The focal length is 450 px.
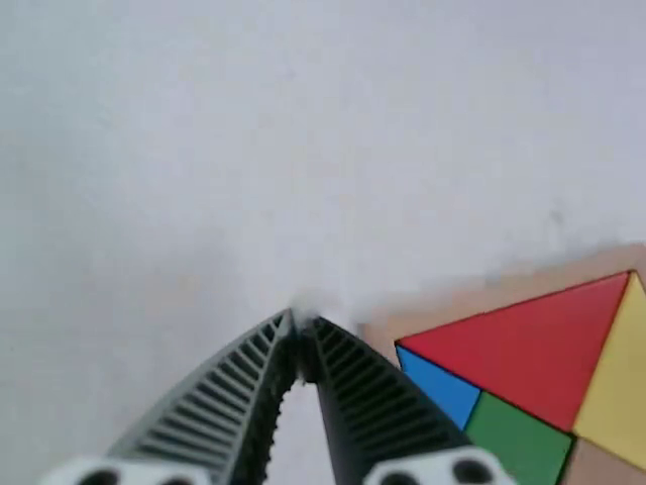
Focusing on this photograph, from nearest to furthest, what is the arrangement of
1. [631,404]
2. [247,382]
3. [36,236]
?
[247,382]
[631,404]
[36,236]

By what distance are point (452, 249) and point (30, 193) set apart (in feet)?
0.590

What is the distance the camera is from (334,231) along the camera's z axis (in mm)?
191

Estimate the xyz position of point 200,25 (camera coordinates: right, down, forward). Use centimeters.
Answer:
(-5.8, -10.3, 21.7)

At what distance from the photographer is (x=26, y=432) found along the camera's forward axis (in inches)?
6.70

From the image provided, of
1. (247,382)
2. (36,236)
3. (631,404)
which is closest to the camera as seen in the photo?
(247,382)

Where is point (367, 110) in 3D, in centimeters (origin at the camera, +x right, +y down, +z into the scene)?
(2.0, -6.0, 20.6)

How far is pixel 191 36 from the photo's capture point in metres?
0.216

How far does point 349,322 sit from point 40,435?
0.404 ft

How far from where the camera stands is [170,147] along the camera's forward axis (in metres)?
0.201

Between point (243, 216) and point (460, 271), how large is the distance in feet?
0.305

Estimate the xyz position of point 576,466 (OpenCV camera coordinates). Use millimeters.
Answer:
(90, 80, 162)

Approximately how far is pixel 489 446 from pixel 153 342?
0.130m

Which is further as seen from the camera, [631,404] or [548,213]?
[548,213]

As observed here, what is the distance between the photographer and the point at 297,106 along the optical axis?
0.207m

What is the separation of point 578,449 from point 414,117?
0.479ft

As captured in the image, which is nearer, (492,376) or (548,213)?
(492,376)

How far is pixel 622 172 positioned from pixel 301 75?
0.149 m

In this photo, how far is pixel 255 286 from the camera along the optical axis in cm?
18.5

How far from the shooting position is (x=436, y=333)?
17.3 cm

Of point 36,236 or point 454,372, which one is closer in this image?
point 454,372

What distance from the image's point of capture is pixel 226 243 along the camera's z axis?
0.190 meters

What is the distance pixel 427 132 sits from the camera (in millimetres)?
204
